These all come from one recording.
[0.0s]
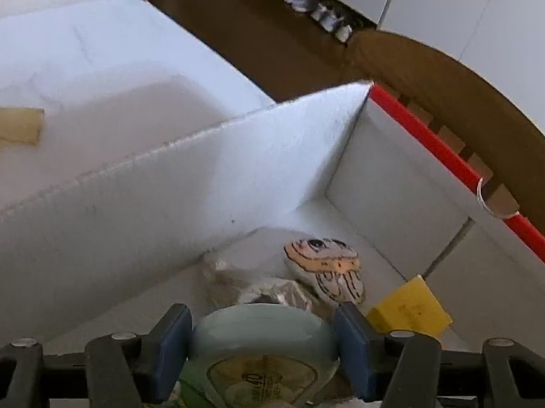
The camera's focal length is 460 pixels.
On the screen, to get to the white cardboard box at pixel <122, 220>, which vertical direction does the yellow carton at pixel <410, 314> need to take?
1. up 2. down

1

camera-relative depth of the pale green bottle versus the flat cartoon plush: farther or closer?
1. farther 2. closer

2

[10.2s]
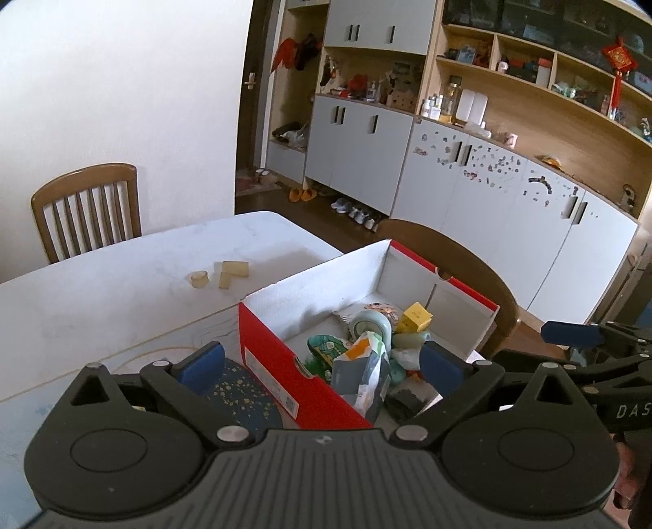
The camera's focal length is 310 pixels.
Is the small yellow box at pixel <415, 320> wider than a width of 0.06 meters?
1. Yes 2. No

2

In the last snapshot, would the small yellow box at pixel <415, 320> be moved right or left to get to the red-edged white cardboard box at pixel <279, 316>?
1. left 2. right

1

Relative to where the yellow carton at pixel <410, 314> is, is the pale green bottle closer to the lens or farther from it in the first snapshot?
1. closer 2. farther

1

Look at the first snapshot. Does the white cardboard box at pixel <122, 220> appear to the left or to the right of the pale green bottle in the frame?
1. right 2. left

2

